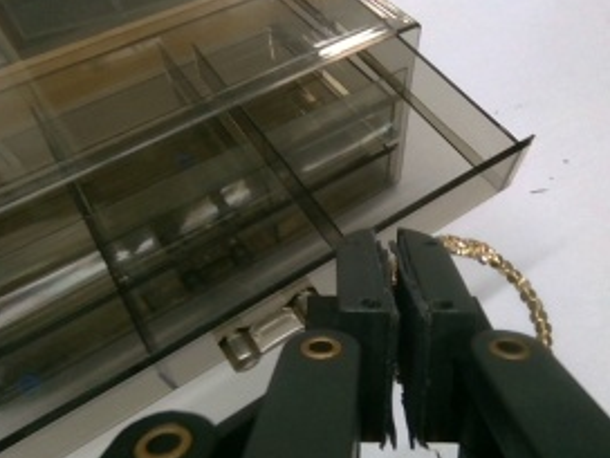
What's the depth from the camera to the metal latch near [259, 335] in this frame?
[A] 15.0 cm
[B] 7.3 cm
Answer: [A]
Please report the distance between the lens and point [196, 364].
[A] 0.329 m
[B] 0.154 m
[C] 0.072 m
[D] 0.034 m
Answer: [B]
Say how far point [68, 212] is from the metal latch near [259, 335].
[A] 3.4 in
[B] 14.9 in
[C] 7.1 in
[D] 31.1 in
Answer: [A]
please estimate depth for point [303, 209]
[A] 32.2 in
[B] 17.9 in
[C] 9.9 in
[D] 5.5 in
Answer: [C]
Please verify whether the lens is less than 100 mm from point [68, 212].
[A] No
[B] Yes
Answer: [A]
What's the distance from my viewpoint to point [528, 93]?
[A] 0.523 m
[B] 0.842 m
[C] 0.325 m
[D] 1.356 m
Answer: [C]
